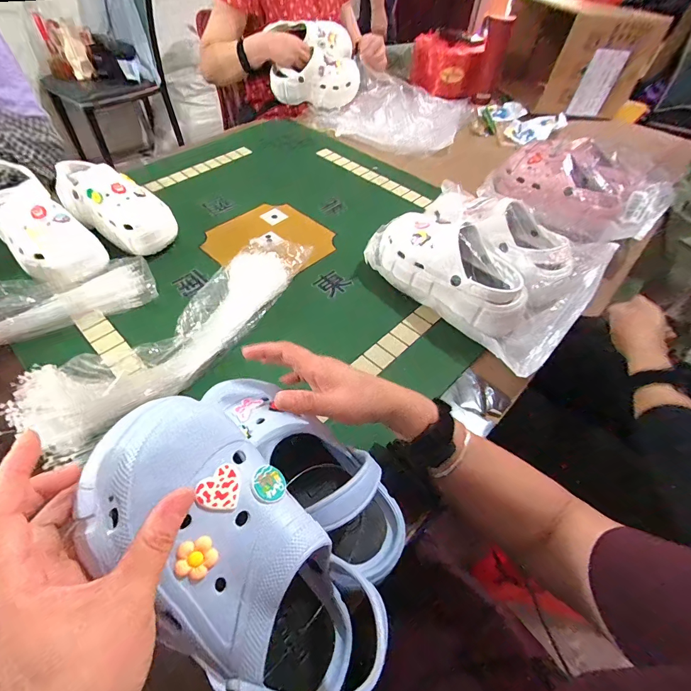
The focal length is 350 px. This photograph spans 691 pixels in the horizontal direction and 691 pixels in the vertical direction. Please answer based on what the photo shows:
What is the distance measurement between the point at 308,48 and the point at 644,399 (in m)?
1.09

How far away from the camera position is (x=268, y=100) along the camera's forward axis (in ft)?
3.77

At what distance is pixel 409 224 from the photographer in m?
0.58

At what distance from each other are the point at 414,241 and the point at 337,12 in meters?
1.00

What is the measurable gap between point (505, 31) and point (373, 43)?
1.295ft

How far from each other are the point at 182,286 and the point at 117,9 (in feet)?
6.91

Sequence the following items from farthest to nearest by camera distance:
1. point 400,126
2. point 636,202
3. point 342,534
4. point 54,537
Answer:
point 400,126 → point 636,202 → point 342,534 → point 54,537

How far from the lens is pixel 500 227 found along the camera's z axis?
55.6cm

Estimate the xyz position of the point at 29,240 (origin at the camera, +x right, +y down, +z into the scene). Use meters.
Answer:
(-0.496, -0.165, 0.548)

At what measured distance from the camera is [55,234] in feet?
1.81

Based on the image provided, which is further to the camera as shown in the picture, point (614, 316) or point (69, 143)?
point (69, 143)

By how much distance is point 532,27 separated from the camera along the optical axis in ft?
3.70

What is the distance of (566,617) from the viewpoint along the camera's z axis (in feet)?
1.09

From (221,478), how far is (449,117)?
43.92 inches

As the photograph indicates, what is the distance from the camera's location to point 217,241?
0.68 meters

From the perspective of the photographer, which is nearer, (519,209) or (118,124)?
(519,209)

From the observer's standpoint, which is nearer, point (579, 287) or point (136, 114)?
point (579, 287)

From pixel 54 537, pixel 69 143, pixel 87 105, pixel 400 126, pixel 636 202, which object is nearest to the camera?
pixel 54 537

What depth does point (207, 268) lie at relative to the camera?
63.1cm

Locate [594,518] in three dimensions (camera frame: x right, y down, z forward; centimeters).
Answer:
(23.0, 16.0, 33.2)

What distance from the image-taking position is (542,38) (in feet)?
3.60

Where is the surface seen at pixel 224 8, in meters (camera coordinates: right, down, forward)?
(-0.326, -0.901, 0.952)

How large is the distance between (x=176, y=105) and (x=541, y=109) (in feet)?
6.52
